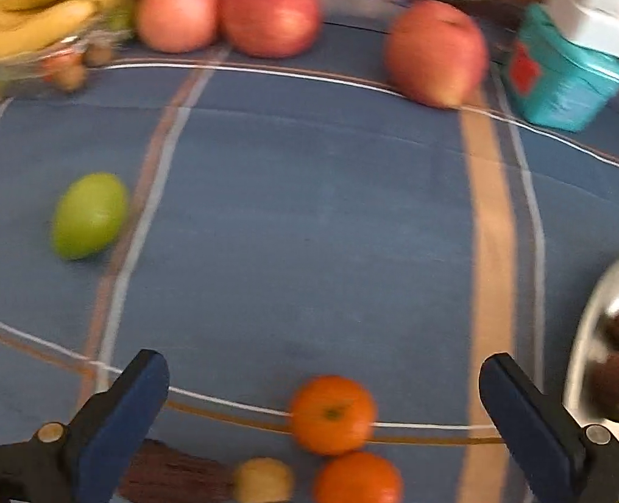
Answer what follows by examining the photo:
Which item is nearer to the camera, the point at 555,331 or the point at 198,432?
the point at 198,432

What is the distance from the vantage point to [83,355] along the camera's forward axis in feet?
0.534

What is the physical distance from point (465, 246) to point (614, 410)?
138mm

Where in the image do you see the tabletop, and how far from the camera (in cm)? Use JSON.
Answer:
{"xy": [315, 211], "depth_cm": 20.1}

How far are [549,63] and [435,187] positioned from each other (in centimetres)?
13.9

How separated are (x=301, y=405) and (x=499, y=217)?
155 millimetres

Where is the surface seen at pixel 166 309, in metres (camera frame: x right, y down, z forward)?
(-0.072, 0.029, 0.177)

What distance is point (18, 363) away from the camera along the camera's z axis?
156 mm

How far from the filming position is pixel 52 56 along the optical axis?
0.623 ft

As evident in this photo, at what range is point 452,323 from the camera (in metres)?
0.180

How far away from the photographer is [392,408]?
0.164 m

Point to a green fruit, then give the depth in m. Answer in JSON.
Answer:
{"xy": [91, 215], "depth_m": 0.167}

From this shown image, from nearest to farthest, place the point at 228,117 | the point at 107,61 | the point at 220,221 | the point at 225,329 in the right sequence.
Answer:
the point at 225,329 < the point at 220,221 < the point at 228,117 < the point at 107,61

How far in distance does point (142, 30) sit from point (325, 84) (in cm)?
15.3

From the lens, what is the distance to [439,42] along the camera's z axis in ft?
0.655

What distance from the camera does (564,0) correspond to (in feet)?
0.547

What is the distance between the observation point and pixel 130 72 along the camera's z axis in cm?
24.4

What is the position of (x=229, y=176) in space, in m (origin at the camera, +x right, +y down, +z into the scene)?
(-0.045, -0.043, 0.207)

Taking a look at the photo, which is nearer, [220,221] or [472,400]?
[472,400]
